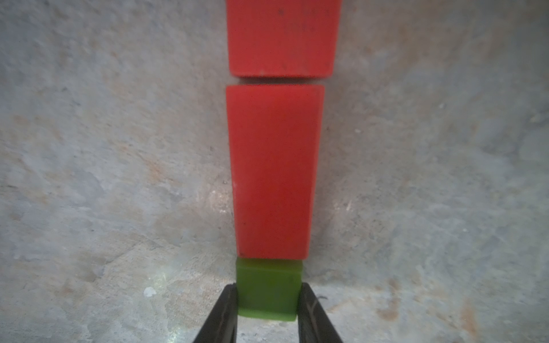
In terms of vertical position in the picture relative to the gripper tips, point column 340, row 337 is further down.
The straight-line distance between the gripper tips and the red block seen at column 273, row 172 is 6.1 cm.
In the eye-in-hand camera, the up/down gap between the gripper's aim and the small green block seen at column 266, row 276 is 1.4 cm up.
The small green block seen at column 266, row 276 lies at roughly 8.5 cm from the camera.
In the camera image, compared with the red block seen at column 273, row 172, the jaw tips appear lower.
